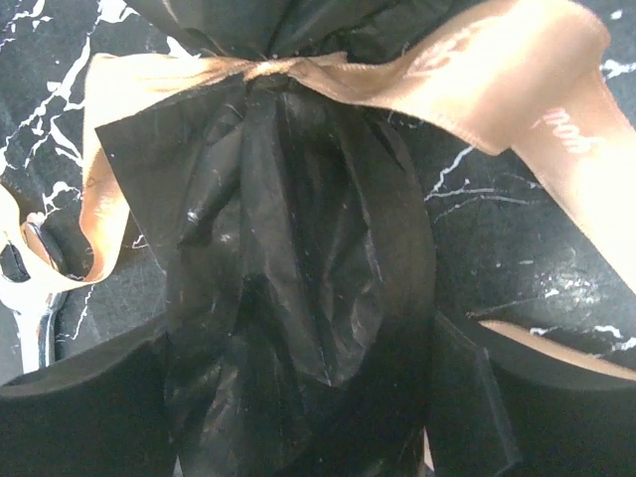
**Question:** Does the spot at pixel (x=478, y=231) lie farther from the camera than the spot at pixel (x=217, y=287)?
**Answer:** Yes.

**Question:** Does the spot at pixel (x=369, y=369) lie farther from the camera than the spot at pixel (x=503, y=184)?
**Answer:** No.

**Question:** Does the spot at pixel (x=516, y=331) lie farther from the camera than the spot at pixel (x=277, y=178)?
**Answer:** Yes.

